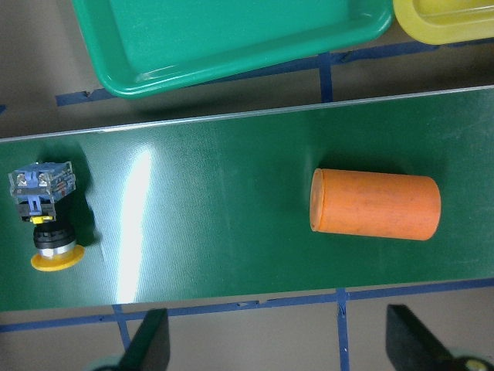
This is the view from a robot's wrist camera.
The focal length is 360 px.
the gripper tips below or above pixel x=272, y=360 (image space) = above
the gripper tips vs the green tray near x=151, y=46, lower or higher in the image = lower
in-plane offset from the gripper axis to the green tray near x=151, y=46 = left by 0.098 metres, then up by 0.161 metres
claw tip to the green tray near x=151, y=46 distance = 0.256 metres
